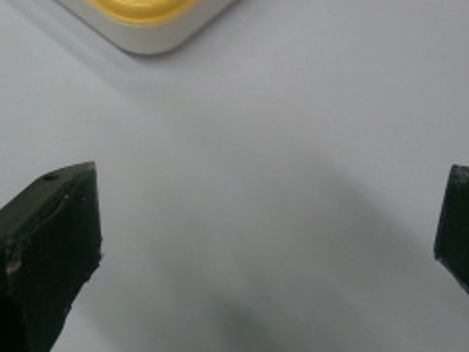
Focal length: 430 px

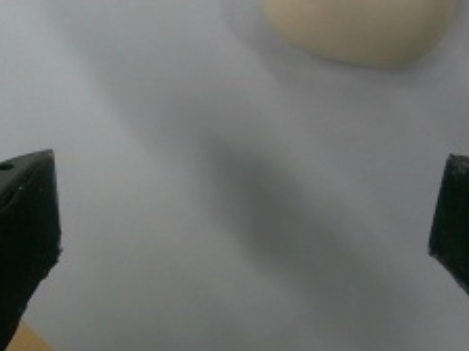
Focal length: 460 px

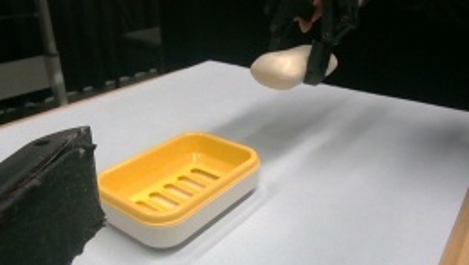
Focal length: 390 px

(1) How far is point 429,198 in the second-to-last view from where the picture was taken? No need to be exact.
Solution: 6 inches.
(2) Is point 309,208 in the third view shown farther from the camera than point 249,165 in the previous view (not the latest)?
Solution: Yep.
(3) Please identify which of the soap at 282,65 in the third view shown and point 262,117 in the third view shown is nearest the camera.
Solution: The soap at 282,65 in the third view shown.
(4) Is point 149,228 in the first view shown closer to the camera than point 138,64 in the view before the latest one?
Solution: Nope.
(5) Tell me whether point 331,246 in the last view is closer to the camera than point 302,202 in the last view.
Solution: Yep.
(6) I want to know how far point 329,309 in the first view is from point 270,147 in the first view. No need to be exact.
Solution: 3 inches.
